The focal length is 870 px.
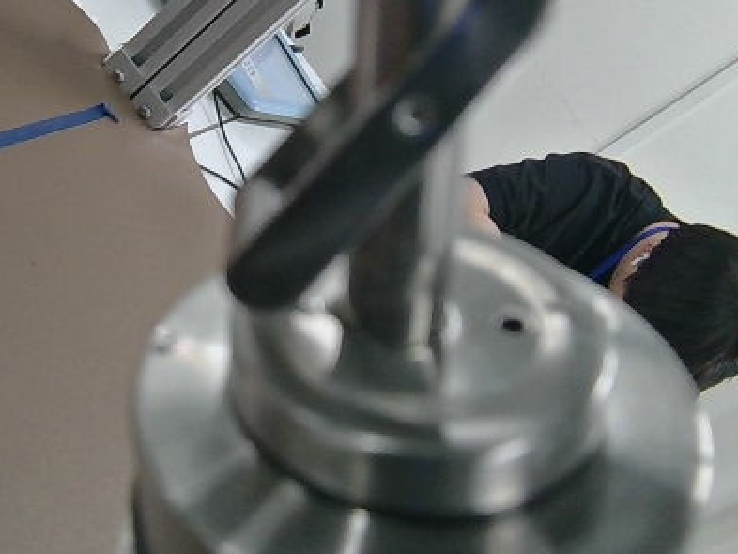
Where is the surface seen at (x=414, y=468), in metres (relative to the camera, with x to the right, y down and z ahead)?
(0.006, 0.027, 0.125)

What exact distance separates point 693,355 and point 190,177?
803 mm

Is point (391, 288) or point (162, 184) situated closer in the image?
point (391, 288)

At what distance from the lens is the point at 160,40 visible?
1.965ft

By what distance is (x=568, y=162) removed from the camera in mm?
1393

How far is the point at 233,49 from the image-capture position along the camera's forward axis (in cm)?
59.2

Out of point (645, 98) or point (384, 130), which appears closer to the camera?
point (384, 130)

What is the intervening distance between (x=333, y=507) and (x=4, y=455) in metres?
0.303

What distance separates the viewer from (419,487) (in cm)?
12.6

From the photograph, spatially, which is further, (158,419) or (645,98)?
(645,98)

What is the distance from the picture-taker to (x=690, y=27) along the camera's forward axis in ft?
7.724

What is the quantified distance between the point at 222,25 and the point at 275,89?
1.631 feet

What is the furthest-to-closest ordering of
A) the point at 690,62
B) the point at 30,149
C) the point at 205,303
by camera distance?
1. the point at 690,62
2. the point at 30,149
3. the point at 205,303

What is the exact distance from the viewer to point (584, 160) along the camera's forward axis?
1403 millimetres

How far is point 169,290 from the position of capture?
0.550m

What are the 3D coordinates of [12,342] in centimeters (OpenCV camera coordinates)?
(-17.8, 3.3, 42.1)

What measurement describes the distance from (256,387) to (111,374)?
356mm

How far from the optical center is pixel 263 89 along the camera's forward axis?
3.441ft

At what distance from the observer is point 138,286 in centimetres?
52.5

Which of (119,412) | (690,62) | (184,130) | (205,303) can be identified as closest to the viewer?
(205,303)

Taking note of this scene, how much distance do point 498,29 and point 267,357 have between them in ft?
0.197

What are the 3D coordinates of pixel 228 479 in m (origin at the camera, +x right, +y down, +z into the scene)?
(-0.021, 0.031, 0.132)
